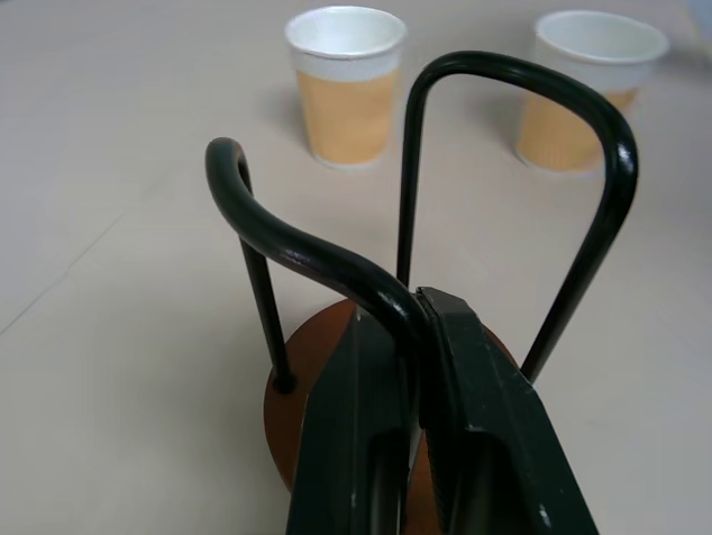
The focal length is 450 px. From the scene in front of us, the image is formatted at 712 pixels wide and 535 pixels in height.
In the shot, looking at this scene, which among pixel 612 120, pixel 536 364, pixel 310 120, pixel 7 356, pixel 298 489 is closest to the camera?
pixel 298 489

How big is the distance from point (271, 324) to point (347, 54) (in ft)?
0.58

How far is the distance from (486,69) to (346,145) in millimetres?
209

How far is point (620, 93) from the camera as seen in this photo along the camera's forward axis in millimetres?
253

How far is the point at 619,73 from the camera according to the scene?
0.798ft

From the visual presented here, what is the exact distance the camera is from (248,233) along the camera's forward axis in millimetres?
67

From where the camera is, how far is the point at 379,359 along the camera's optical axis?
0.07m

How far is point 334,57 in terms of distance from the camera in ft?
0.82

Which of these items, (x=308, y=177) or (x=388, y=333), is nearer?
(x=388, y=333)

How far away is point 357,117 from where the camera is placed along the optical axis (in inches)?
11.15

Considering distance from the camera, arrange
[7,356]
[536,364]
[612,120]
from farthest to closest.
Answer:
[7,356] > [536,364] > [612,120]

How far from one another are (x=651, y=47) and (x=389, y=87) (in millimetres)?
155

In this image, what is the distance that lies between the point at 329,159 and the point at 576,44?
0.17 metres

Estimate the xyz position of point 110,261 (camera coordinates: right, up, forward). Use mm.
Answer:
(-144, 4, 258)

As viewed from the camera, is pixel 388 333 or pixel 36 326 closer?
pixel 388 333

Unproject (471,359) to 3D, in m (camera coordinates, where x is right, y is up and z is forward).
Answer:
(0.017, -0.014, 0.066)

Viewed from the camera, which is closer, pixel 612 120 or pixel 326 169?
pixel 612 120

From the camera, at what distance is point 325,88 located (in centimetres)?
26.6

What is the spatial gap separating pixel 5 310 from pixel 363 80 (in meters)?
0.24

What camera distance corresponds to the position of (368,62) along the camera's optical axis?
255 millimetres

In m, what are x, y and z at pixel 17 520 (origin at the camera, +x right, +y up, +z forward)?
(-0.133, -0.099, 0.171)

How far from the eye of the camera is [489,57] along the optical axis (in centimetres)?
9.6

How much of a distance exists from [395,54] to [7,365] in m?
0.27
